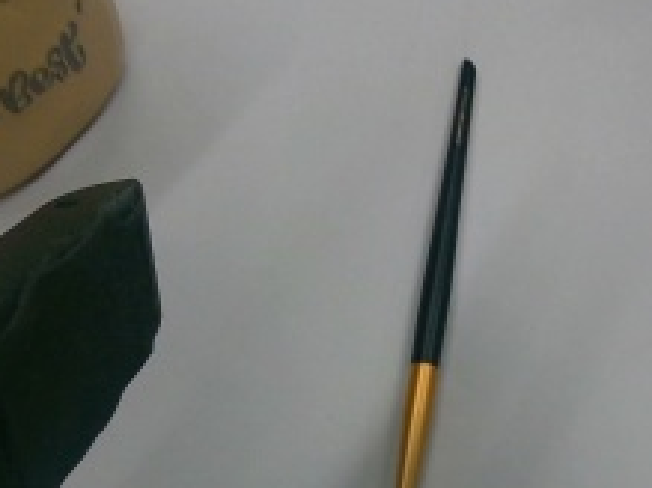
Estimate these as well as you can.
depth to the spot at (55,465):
76 mm
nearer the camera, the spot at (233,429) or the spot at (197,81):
the spot at (233,429)
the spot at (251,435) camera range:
164 mm
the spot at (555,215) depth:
192 mm
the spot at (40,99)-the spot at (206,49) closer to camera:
the spot at (40,99)
